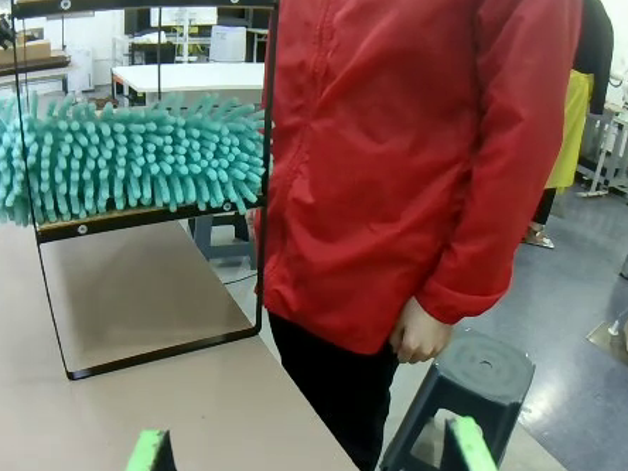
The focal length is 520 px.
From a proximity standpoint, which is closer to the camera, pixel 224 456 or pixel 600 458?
pixel 224 456

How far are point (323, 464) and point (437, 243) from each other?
0.275m

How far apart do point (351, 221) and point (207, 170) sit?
211mm

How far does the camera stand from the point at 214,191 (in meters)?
0.418

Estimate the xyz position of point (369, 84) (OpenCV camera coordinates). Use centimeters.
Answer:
(5.8, -15.5, 51.1)

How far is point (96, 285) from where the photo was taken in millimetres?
619

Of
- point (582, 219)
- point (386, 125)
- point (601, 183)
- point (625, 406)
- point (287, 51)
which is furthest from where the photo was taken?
point (601, 183)

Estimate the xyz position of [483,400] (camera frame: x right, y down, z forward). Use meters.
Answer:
(0.406, 0.382, 1.133)

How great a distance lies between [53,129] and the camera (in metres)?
0.349

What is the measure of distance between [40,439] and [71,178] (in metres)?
0.231

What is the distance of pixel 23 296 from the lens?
0.591 meters

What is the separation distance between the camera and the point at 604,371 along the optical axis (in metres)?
1.767

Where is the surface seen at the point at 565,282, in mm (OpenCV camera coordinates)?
(1270, 207, 2389)

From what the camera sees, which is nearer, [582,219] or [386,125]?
[386,125]

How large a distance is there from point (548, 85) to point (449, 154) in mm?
127

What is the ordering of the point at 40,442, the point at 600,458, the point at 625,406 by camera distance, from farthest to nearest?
the point at 625,406 > the point at 600,458 > the point at 40,442

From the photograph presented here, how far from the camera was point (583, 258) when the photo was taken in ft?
8.672

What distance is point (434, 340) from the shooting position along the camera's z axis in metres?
0.572

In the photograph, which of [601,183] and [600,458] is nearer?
[600,458]

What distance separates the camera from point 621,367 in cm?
179.0

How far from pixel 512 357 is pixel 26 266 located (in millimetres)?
1151

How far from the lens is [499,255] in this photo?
50.7cm

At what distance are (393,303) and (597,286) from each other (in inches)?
88.00
